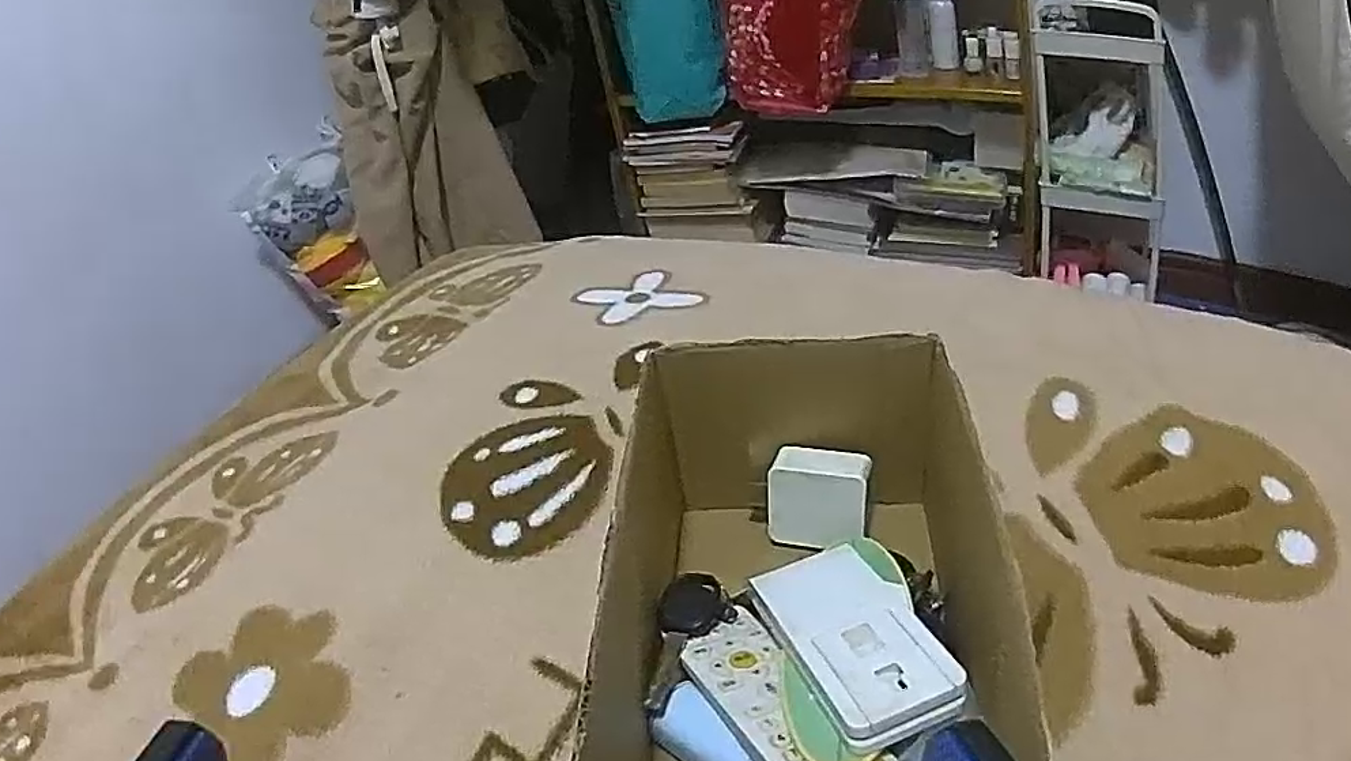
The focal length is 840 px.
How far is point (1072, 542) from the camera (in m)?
0.384
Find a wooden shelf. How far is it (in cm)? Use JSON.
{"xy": [950, 89], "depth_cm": 103.3}
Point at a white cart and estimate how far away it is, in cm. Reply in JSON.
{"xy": [1098, 146], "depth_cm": 96.1}
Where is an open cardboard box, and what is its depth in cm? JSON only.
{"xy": [629, 541], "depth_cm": 32.9}
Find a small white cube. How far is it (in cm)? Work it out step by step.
Location: (819, 493)
Edges: (766, 494), (867, 504)
Apparent size = √((867 − 766)² + (504 − 494)²) = 101 px
Actual size ≈ 5.1 cm
Depth = focal length × actual size / apparent size = 840 × 5.1 / 101 = 42.4 cm
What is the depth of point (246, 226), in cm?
138.4
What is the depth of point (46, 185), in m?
1.079
